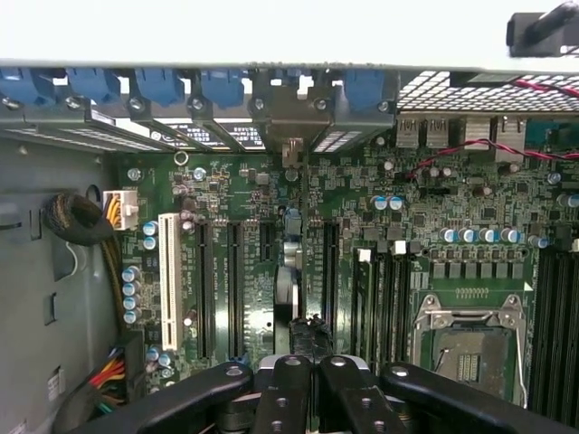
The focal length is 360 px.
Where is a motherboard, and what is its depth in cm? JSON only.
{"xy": [414, 258], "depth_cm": 21.8}
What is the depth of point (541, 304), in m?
0.235
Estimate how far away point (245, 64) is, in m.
0.077
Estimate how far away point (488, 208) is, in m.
0.229
